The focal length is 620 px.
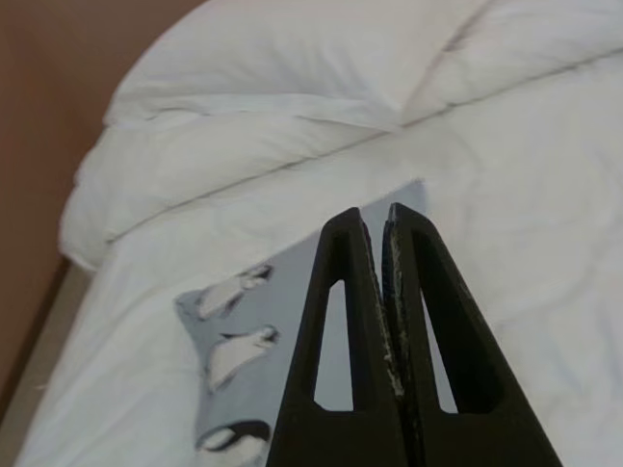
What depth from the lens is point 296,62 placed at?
1.15 meters

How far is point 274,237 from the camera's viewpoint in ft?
3.42

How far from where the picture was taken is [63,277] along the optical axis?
2273mm

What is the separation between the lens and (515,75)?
1124 millimetres

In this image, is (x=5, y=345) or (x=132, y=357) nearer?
(x=132, y=357)

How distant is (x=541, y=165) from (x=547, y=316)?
12.07 inches

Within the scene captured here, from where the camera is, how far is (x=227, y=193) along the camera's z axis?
47.21 inches

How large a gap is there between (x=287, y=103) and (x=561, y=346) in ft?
2.29

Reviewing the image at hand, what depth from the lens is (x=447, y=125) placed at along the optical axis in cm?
111.7

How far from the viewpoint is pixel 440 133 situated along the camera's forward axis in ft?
3.63

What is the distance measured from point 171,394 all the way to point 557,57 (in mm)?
871

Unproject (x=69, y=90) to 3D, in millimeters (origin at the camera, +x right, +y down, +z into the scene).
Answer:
(-1009, -595, 2644)

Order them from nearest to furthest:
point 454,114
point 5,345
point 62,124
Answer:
point 454,114
point 5,345
point 62,124

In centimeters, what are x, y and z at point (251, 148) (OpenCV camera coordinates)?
(-11.1, -15.9, 118.1)

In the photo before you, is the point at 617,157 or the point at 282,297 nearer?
the point at 282,297

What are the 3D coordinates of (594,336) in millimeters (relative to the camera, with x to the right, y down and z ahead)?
(324, 118, 690)

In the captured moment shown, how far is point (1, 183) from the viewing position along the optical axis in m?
2.11

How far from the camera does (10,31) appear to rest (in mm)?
2371

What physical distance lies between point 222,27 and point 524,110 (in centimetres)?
61.8

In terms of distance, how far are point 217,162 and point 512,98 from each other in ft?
1.83

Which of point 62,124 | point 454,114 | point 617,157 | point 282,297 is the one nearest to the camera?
point 282,297

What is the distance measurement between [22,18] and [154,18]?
50.5 cm

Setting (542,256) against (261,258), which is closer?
(542,256)
